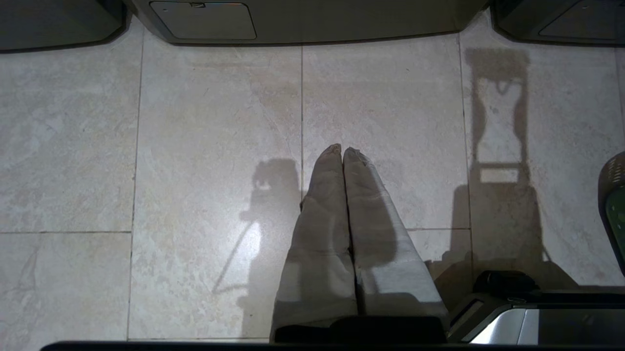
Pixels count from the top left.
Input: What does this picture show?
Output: A gripper with two pale, fabric-like fingers pressed together points over a beige tiled floor with robot-like shadows, with dark grey units along the top and part of a dark green object at the right.
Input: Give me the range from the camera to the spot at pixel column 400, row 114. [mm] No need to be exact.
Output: 654 millimetres
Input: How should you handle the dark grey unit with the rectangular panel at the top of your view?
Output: Approach it slowly and avoid knocking your fingertips against its side or panel.
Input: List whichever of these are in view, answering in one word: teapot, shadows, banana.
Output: Shadows
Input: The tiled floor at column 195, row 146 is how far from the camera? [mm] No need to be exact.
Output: 646 millimetres
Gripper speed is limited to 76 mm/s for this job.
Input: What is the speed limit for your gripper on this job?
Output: The gripper speed limit is 76 mm/s.
